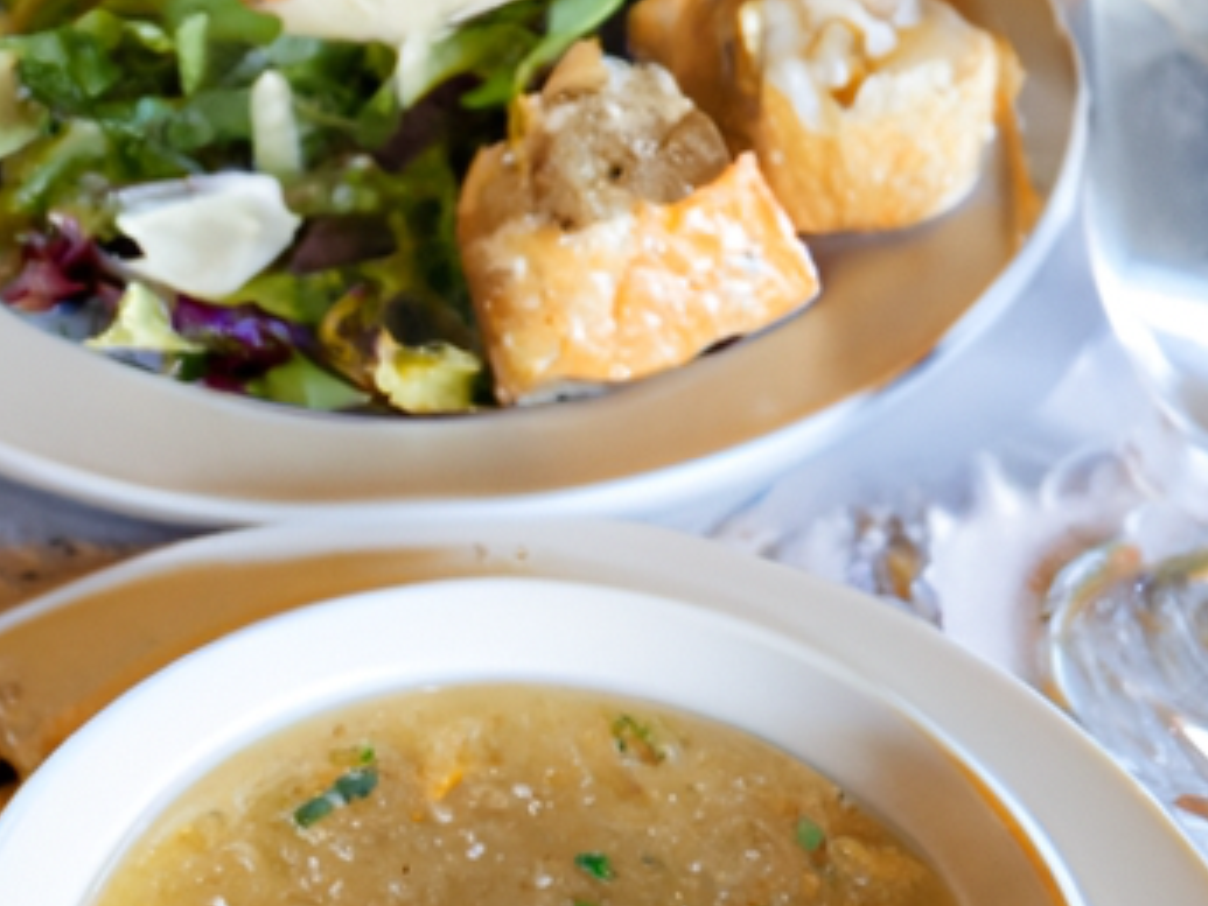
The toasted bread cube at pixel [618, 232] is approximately 5 cm in width.
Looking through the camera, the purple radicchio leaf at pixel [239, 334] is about 47 cm away.
